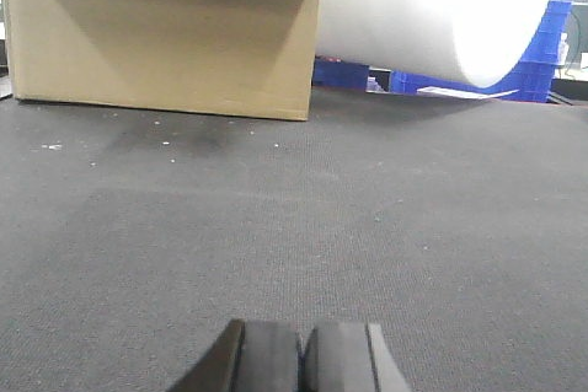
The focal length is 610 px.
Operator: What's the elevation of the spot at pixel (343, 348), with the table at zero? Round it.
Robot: 6 in
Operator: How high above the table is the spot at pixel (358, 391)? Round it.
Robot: 6 in
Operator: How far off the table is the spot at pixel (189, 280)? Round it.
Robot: 0 in
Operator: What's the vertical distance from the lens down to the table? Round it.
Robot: 8 in
